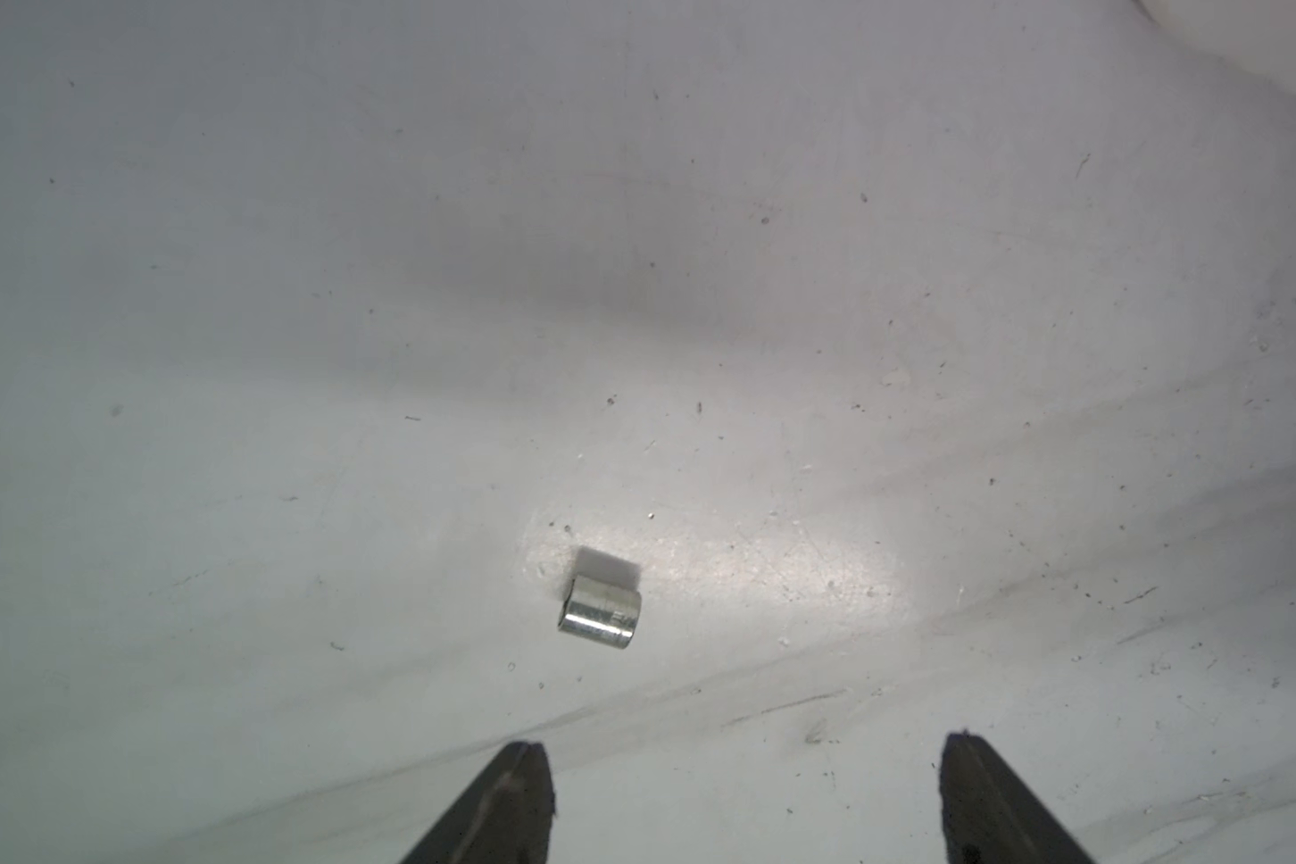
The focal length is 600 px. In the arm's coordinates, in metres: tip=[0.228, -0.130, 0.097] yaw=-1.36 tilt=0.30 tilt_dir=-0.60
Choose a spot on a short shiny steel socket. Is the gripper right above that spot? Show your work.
Short shiny steel socket: at (601, 610)
Going straight down, the gripper lands at: (656, 523)
Error right in the picture ~ -0.017 m
Error up in the picture ~ -0.018 m
Picture right, in the arm's axes = (cos(yaw), sin(yaw)) = (cos(-1.36), sin(-1.36)) = (0.209, -0.978)
Picture up, in the arm's axes = (-sin(yaw), cos(yaw)) = (0.978, 0.209)
Move = error right * picture right + error up * picture up = -0.017 * (0.209, -0.978) + (-0.018) * (0.978, 0.209) = (-0.021, 0.013) m
Target = tip + move = (0.228, -0.130) + (-0.021, 0.013) = (0.207, -0.117) m
Distance to move = sqrt((-0.021)**2 + 0.013**2) = 0.025 m
Lined up (within 0.02 m)? 0.025 >= 0.02, so no
